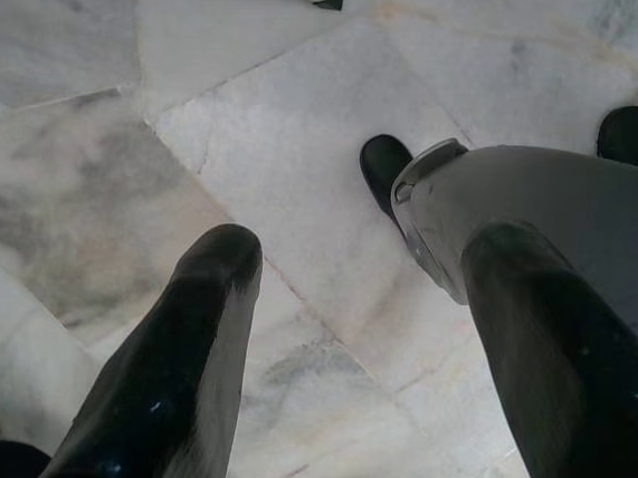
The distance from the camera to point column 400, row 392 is 64.0 cm.
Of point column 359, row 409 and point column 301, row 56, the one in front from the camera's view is point column 301, row 56.
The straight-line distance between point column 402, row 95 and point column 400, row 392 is 41.3 cm.
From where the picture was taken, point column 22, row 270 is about 63.0 cm away.
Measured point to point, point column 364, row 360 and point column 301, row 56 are 42.1 cm apart.
